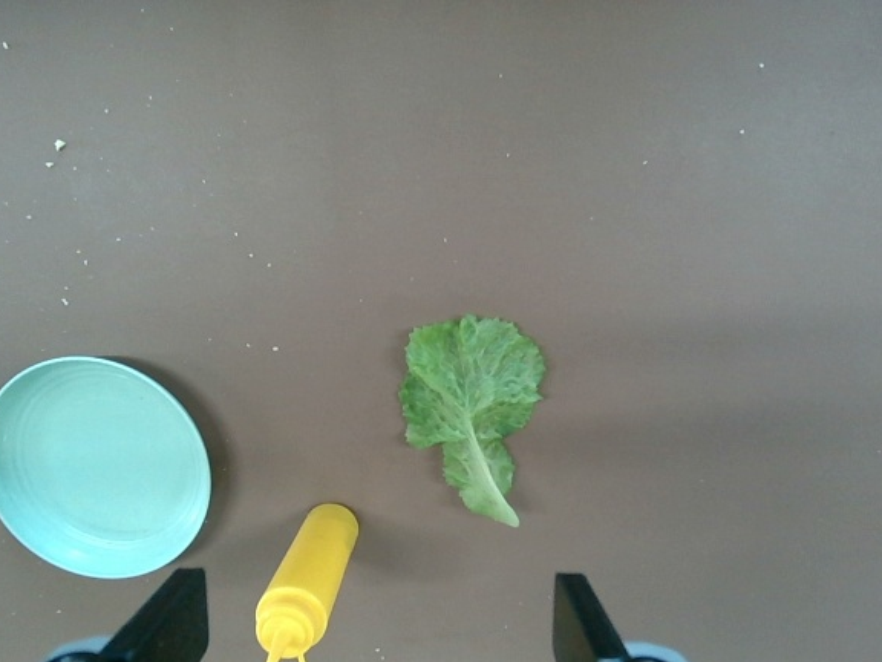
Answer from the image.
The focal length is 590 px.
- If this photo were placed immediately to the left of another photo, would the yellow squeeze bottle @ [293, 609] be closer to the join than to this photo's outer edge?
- No.
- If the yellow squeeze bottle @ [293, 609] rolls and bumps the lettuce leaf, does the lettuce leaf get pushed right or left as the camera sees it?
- Right.
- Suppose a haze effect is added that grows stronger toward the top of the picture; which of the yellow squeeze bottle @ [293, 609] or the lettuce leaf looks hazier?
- The lettuce leaf.
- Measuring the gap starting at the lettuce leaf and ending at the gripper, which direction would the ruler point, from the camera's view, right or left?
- Left.
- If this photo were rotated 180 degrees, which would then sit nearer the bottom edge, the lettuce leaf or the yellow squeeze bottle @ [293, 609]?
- The lettuce leaf.
